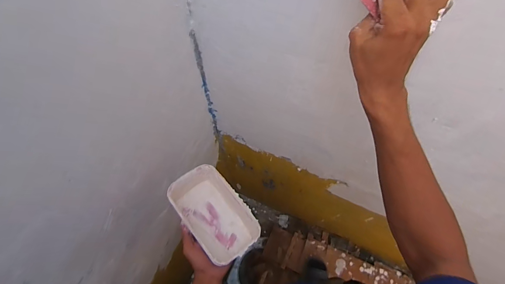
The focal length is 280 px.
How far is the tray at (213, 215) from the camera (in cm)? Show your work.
Edges: (182, 175), (243, 254)
True size ≈ 20.4 cm
Size in pixels = √((243 − 182)² + (254 − 175)²) = 100 px
Depth = focal length × true size ÷ size in pixels = 280 × 20.4 ÷ 100 = 57.1 cm
